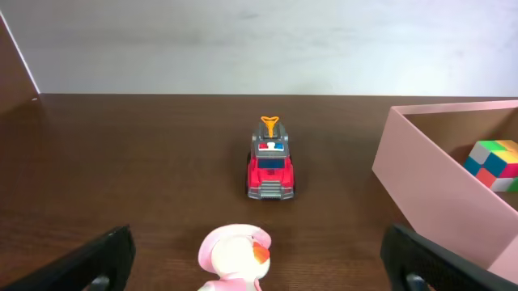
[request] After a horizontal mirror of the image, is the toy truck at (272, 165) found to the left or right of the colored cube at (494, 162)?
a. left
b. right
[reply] b
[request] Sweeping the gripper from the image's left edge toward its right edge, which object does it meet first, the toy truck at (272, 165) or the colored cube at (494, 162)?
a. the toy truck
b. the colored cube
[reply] a
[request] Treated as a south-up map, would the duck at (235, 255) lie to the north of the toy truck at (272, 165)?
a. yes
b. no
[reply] a
